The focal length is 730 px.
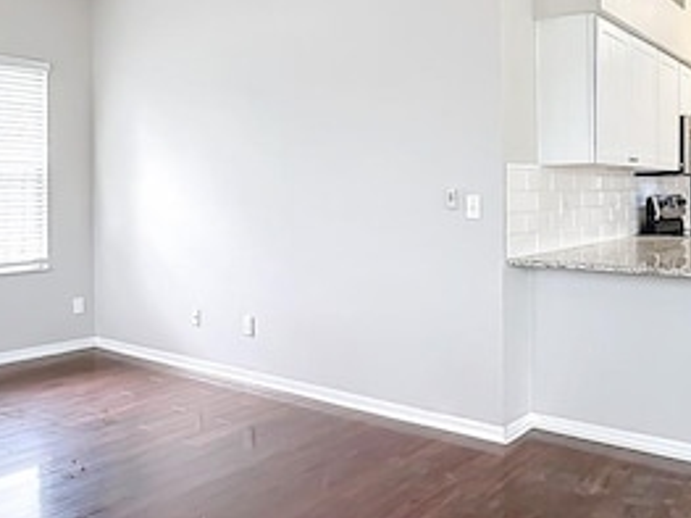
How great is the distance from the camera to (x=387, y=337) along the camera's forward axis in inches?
164

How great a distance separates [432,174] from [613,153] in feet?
3.38

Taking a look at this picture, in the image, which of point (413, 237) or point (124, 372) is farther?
point (124, 372)

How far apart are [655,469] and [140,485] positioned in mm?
2323

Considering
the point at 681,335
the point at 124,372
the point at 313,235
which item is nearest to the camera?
the point at 681,335

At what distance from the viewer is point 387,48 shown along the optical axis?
3.98 metres

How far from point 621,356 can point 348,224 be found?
5.43ft

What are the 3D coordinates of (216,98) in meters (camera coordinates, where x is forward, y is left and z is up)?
(4.99, 0.88, 1.13)

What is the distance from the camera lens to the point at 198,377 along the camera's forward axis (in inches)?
204

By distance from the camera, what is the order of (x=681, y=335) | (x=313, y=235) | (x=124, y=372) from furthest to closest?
(x=124, y=372) → (x=313, y=235) → (x=681, y=335)

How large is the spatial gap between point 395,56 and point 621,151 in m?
1.39

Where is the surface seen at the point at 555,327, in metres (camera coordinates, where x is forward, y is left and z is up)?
(3.86, -1.13, -0.34)

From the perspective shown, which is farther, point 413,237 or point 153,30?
point 153,30

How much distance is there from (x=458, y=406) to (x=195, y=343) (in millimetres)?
2191

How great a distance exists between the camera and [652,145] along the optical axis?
4437mm

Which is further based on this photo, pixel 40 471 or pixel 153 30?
pixel 153 30

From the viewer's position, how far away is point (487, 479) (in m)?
3.33

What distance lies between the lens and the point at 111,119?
5.84 m

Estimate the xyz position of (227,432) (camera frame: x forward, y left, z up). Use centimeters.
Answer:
(402, 61, -89)

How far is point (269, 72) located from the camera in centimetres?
463

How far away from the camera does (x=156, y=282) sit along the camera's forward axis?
5.61 m

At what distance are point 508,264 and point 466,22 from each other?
1266 mm

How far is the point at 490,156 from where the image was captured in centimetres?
364
